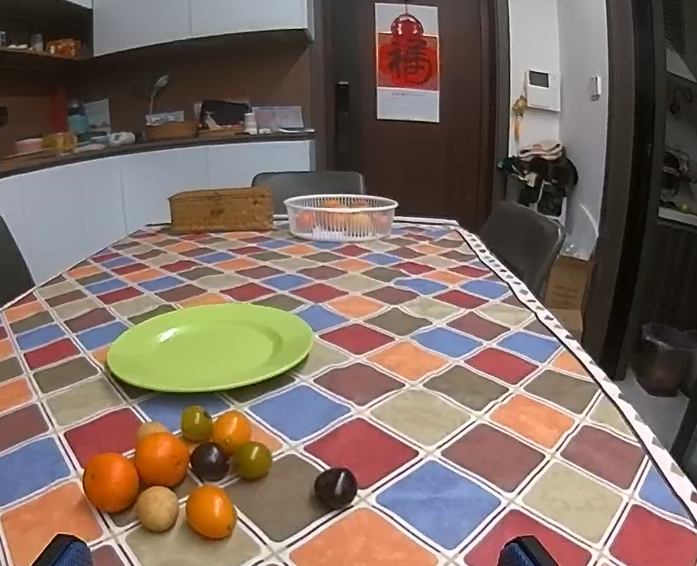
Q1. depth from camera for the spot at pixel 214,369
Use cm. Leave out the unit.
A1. 47.2

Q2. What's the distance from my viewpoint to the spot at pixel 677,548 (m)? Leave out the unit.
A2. 0.251

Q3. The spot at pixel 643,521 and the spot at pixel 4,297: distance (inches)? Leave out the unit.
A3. 56.6

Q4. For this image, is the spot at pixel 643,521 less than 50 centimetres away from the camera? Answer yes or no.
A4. Yes.

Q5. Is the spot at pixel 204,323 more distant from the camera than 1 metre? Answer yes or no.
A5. No.

